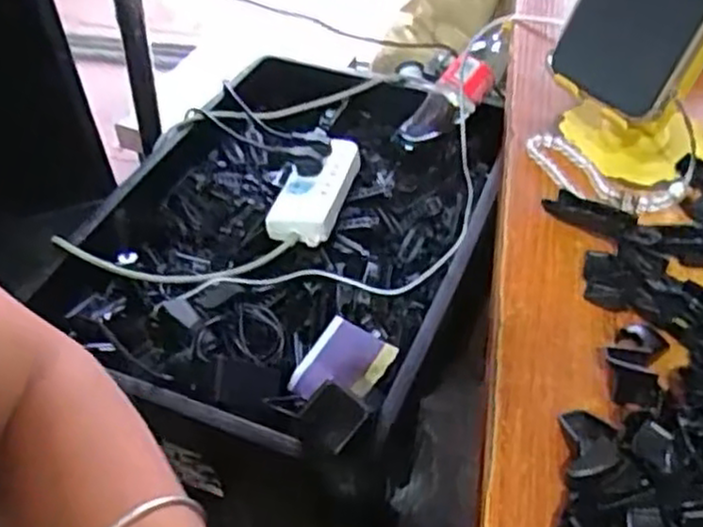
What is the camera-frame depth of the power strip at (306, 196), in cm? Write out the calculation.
Opposite edges: (341, 139), (289, 242)
Real size parallel to the image plane ≈ 14.4 cm
Size in pixels = √((341 − 289)² + (242 − 139)²) = 115 px
Focal length ≈ 740 px
Depth = focal length × real size ÷ size in pixels = 740 × 14.4 ÷ 115 = 92.7 cm
